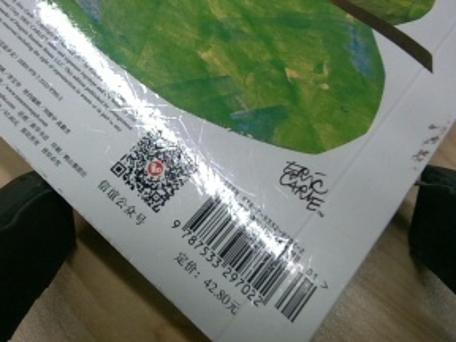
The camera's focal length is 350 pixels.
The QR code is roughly 1.4 cm across.
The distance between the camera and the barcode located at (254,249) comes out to 7.6 cm.
